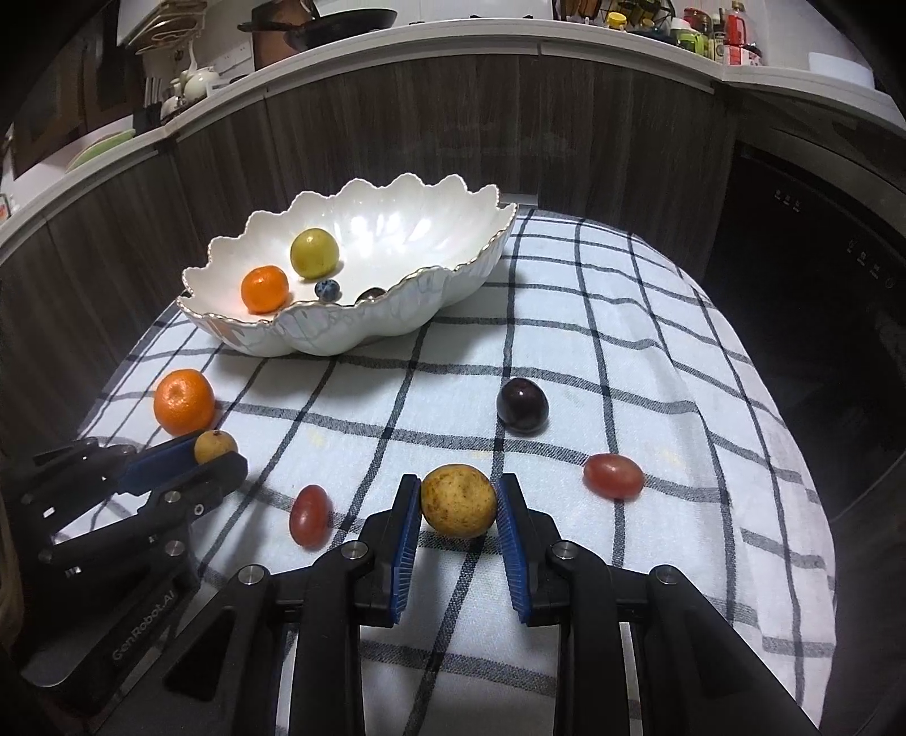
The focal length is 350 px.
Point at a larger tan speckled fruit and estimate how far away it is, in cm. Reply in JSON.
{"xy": [459, 500], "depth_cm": 10.7}
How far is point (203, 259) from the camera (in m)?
0.816
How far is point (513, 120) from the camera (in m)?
0.509
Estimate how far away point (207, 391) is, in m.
0.185
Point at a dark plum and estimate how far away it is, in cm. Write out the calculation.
Pixel: (522, 406)
Edge pixels: (522, 377), (522, 436)
Span in pixels = 436 − 377 = 59 px
True span ≈ 2.9 cm
Distance = focal length × true span / span in pixels = 350 × 2.9 / 59 = 17.2 cm
